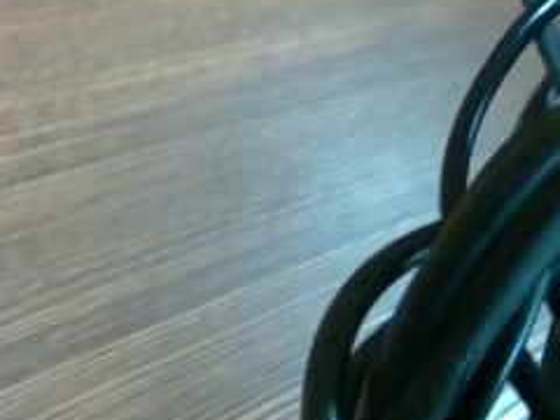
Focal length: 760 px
The spot at (355,45) or the spot at (437,374), farther from camera? Tell me briefly.
The spot at (355,45) is deeper.
Depth reading at the spot at (94,206), in inches? Tell me briefly.
I'd estimate 11.2 in.
How far away does the spot at (150,397) sit from the point where this was shot, in inches? Tell me briefly.
The depth is 11.3 in.
